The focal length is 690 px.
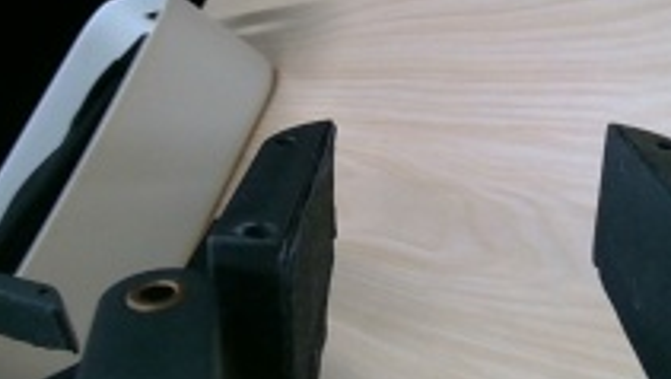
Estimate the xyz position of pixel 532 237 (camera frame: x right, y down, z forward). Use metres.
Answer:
(0.075, 0.018, 0.258)

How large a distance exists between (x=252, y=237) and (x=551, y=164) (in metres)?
0.213

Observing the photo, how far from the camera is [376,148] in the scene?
1.186 ft

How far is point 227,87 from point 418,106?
159mm

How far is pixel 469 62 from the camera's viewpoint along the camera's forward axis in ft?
1.086

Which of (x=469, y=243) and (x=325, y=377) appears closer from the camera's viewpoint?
(x=469, y=243)

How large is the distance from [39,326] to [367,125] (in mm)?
192

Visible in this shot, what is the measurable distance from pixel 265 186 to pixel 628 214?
4.8cm

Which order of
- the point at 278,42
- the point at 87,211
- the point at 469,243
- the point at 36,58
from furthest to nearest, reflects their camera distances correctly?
the point at 36,58, the point at 278,42, the point at 87,211, the point at 469,243

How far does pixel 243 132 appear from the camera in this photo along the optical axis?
47.3 cm

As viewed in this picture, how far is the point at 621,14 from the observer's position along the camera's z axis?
267 mm

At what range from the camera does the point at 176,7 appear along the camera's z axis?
0.434 meters

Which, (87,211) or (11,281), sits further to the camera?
(87,211)

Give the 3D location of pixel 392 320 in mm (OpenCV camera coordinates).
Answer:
(25, 55, 299)

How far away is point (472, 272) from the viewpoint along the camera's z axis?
0.900ft

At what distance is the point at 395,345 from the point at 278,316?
0.743ft

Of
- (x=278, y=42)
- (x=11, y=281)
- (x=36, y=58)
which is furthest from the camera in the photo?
(x=36, y=58)

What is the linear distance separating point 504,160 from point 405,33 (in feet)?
0.430

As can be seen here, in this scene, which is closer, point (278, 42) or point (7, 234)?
point (7, 234)

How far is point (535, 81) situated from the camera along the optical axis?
28.9 cm

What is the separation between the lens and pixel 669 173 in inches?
3.18

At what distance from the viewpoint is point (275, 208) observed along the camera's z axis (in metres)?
0.077

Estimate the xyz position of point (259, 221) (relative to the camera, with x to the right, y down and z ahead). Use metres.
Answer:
(-0.008, 0.003, 0.074)
